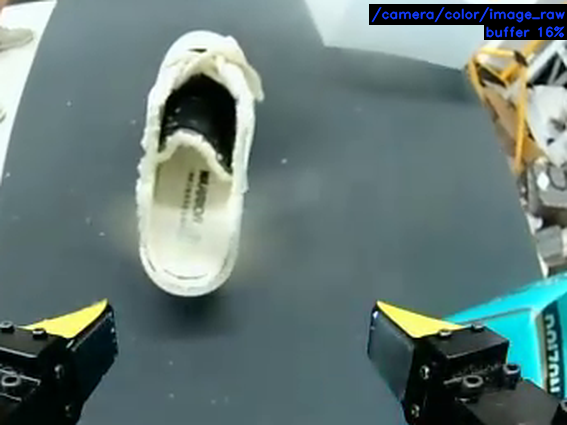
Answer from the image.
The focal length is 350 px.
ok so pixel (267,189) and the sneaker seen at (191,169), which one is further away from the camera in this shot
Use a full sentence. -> Between pixel (267,189) and the sneaker seen at (191,169), the greater distance from the camera belongs to pixel (267,189).
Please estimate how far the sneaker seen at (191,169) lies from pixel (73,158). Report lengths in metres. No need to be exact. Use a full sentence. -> The straight-line distance between the sneaker seen at (191,169) and pixel (73,158) is 0.12 m.
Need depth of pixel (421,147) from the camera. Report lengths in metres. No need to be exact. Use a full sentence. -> Measured from the camera, pixel (421,147) is 0.42 m away.
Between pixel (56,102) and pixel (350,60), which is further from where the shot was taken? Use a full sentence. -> As for pixel (350,60) and pixel (56,102), the farther away is pixel (350,60).
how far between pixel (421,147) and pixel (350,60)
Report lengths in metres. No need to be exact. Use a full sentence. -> distance from pixel (421,147) to pixel (350,60) is roughly 0.15 m
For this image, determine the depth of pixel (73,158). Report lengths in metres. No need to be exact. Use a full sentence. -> Pixel (73,158) has a depth from the camera of 0.28 m.
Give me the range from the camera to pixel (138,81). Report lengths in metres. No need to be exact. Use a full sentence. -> Pixel (138,81) has a depth from the camera of 0.33 m.
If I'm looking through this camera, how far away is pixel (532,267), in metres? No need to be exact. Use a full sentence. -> The distance from the camera to pixel (532,267) is 0.42 m.
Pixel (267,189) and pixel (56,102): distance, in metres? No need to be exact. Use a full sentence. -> Taking depth into account, pixel (267,189) and pixel (56,102) are 0.24 m apart.
